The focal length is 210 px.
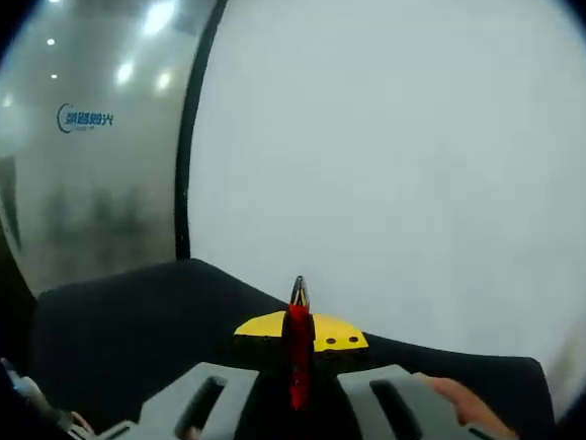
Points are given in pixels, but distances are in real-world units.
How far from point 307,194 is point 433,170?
0.890 ft

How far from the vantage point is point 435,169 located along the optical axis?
0.32 metres

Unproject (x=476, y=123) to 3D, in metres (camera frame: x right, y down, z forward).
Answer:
(0.337, -0.178, 0.256)

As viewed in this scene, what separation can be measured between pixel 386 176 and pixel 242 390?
40.0cm

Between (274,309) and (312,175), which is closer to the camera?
(312,175)

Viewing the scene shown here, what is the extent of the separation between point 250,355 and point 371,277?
0.39 m

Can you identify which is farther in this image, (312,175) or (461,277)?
(312,175)

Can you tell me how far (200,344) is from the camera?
1.142ft

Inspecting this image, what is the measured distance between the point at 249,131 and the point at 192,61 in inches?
20.38

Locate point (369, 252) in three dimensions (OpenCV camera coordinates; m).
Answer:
(0.154, 0.067, 0.408)

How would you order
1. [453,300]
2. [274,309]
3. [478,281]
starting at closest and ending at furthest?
[478,281]
[453,300]
[274,309]

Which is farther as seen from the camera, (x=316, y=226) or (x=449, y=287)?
(x=316, y=226)

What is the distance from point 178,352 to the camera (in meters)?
0.31

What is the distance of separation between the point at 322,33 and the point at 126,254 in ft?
3.10

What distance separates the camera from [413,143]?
33.4cm

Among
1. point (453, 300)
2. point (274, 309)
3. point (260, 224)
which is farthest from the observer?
point (260, 224)

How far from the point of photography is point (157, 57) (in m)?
0.51

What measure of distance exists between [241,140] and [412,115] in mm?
449

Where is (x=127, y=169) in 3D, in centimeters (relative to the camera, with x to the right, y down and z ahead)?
(-58.4, -16.9, 56.9)

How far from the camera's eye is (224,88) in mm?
600

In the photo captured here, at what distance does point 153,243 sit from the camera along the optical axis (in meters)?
0.70

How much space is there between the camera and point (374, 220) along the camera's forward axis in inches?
15.57

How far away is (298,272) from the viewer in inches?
20.20
